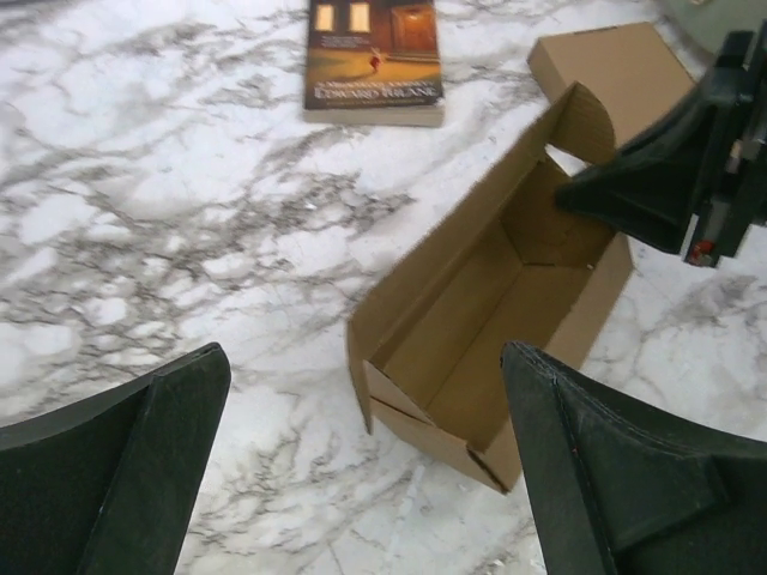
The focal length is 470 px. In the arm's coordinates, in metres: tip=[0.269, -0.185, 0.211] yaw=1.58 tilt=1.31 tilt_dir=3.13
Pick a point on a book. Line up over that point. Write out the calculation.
Book: pixel (374, 68)
Spot straight below the gripper: (352, 439)
Gap right in the picture ≈ 0.011 m
Gap up in the picture ≈ 0.331 m
Picture right, in the arm's axes = (cos(yaw), sin(yaw)) = (cos(1.58), sin(1.58)) = (-0.009, 1.000)
Picture up, in the arm's axes = (-sin(yaw), cos(yaw)) = (-1.000, -0.009)
Move = gap right * picture right + gap up * picture up = 0.011 * (-0.009, 1.000) + 0.331 * (-1.000, -0.009) = (-0.331, 0.008) m
Goal = tip + move = (0.269, -0.185) + (-0.331, 0.008) = (-0.062, -0.177) m
Length of the move = sqrt((-0.331)^2 + 0.008^2) = 0.331 m
Lined up already (within 0.02 m)? 0.331 >= 0.02, so no
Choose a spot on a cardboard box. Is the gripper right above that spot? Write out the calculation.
Cardboard box: pixel (512, 268)
Spot straight below the gripper: (352, 439)
Gap right in the picture ≈ 0.122 m
Gap up in the picture ≈ 0.128 m
Picture right, in the arm's axes = (cos(yaw), sin(yaw)) = (cos(1.58), sin(1.58)) = (-0.009, 1.000)
Picture up, in the arm's axes = (-sin(yaw), cos(yaw)) = (-1.000, -0.009)
Move = gap right * picture right + gap up * picture up = 0.122 * (-0.009, 1.000) + 0.128 * (-1.000, -0.009) = (-0.129, 0.121) m
Goal = tip + move = (0.269, -0.185) + (-0.129, 0.121) = (0.140, -0.064) m
Length of the move = sqrt((-0.129)^2 + 0.121^2) = 0.177 m
Lined up (within 0.02 m)? 0.177 >= 0.02, so no
